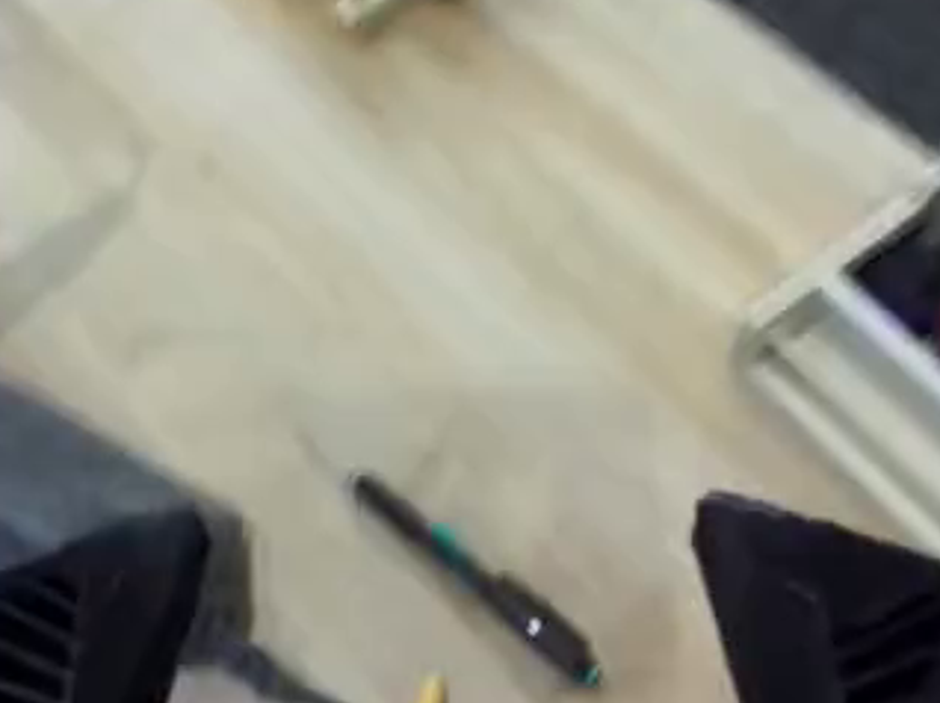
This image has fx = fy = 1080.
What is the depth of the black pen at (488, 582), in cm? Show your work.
Physical span ≈ 13.2 cm
Edge pixels: (361, 475), (602, 679)
Apparent span = √((602 - 361)² + (679 - 475)²) = 316 px
Depth = focal length × physical span / apparent span = 1080 × 13.2 / 316 = 45.1 cm
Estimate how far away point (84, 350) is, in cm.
51.7
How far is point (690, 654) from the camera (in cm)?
43.0
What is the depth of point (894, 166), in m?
0.51
